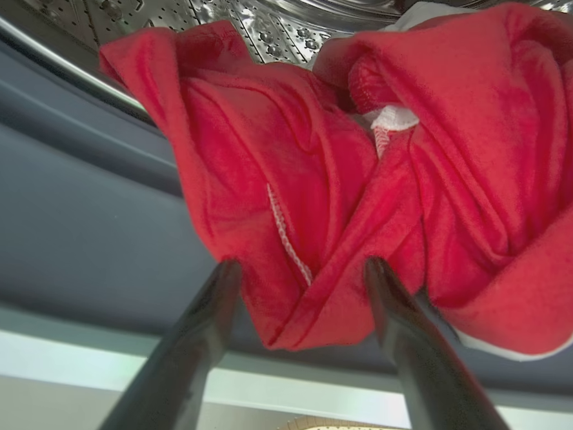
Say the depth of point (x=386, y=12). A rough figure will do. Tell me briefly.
It's 34 cm away.

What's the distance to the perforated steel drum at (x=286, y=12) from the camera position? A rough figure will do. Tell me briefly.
Approximately 35 cm.

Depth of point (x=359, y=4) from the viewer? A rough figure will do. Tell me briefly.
Depth: 34 cm.

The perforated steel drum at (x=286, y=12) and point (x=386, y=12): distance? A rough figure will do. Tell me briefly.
roughly 11 cm

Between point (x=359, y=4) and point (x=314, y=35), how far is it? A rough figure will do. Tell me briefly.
It comes to 6 cm.

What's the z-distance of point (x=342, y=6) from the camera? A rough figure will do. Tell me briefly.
Roughly 34 cm from the viewpoint.

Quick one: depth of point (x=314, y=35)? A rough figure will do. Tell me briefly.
Depth: 35 cm.

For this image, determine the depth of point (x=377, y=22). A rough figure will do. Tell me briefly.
I'd say 34 cm.

